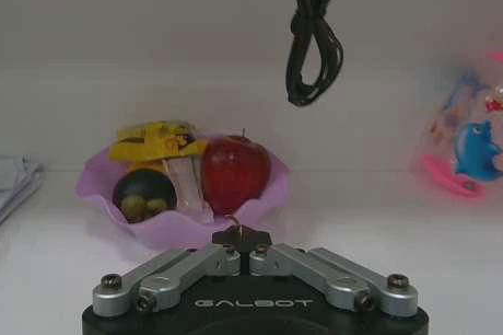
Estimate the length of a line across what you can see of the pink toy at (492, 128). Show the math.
Physical size ≈ 14.0 cm
Opposite edges: (484, 62), (499, 177)
Apparent size = √((499 - 484)² + (177 - 62)²) = 116 px
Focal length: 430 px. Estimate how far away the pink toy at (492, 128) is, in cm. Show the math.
Depth = focal length × physical size / apparent size = 430 × 14.0 / 116 = 51.9 cm
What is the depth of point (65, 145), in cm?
54.6
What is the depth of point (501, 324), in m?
0.336
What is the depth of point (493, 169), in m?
0.483
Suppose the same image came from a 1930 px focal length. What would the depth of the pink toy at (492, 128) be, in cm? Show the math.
Depth = focal length × physical size / apparent size = 1930 × 14.0 / 116 = 232.9 cm
